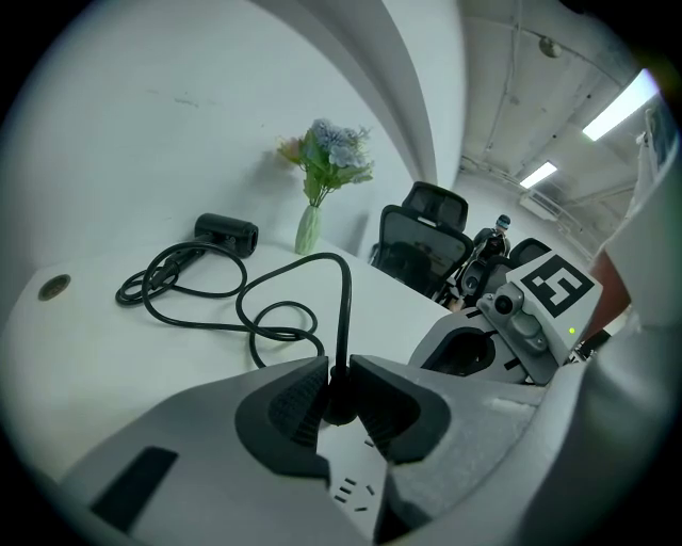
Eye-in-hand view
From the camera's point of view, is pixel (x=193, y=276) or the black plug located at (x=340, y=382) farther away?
pixel (x=193, y=276)

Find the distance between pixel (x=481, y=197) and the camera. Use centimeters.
328.5cm

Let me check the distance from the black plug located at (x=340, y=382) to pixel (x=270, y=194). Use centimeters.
46.7cm

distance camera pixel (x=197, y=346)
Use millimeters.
127mm

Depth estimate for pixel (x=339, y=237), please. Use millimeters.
798mm

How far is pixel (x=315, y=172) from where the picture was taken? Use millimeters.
332mm

